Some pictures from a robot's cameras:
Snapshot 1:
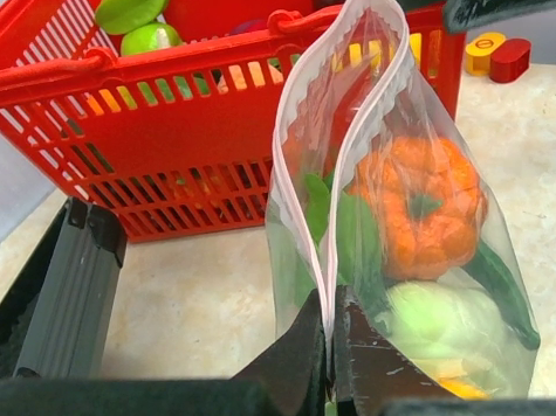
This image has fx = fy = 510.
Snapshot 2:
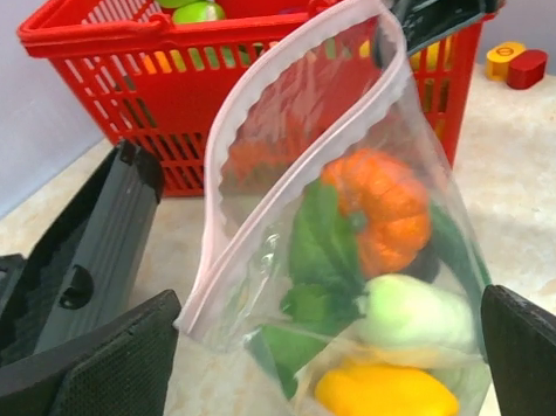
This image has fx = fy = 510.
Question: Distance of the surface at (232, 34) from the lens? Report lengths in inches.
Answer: 18 inches

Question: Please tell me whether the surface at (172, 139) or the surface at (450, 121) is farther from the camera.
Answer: the surface at (172, 139)

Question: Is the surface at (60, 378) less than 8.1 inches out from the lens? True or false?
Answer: true

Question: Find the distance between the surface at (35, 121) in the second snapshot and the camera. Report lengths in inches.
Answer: 30 inches

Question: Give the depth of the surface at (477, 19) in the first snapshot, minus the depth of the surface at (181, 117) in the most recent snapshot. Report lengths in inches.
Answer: -12 inches

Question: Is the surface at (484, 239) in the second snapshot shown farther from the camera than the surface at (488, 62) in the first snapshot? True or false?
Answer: false

